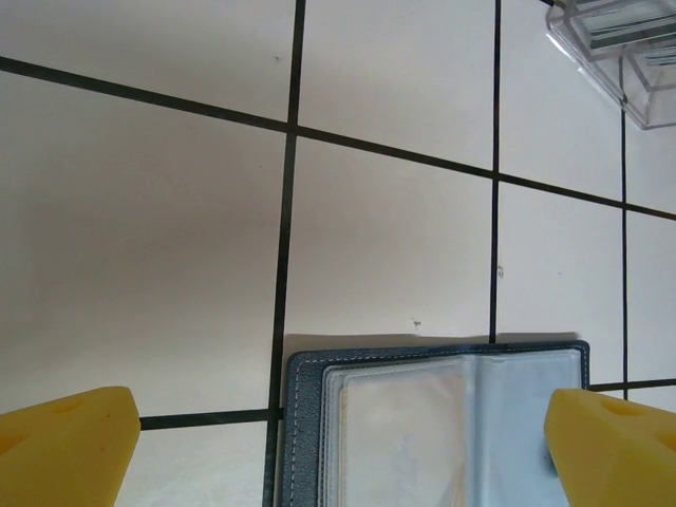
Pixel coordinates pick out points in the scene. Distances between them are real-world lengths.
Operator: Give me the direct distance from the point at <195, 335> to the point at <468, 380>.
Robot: 10.6 cm
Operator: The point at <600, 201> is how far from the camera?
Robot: 22.6 cm
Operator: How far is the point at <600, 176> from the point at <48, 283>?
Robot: 25.7 cm
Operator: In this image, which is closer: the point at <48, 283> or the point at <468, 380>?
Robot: the point at <48, 283>
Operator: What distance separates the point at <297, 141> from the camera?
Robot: 15.1 cm
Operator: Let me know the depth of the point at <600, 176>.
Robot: 22.7 cm
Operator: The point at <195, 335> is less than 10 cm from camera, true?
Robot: no
